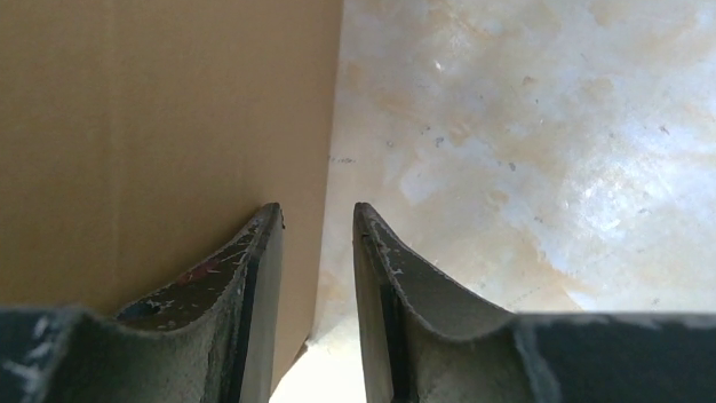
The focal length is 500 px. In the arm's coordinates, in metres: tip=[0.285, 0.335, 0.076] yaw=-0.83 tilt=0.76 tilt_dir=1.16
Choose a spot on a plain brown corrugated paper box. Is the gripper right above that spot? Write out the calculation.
Plain brown corrugated paper box: at (110, 0)
Where the gripper would land: (371, 170)
Error right in the image ≈ -0.012 m
Error up in the image ≈ 0.056 m
Image right, in the arm's axes = (cos(yaw), sin(yaw)) = (cos(-0.83), sin(-0.83)) = (0.675, -0.738)
Image up, in the arm's axes = (-sin(yaw), cos(yaw)) = (0.738, 0.675)
Move = error right · image right + error up · image up = -0.012 · (0.675, -0.738) + 0.056 · (0.738, 0.675) = (0.033, 0.047) m
Target = tip + move = (0.285, 0.335) + (0.033, 0.047) = (0.318, 0.382) m
Distance to move = √(0.033² + 0.047²) = 0.057 m
Lined up (within 0.02 m)? 0.057 ≥ 0.02, so no
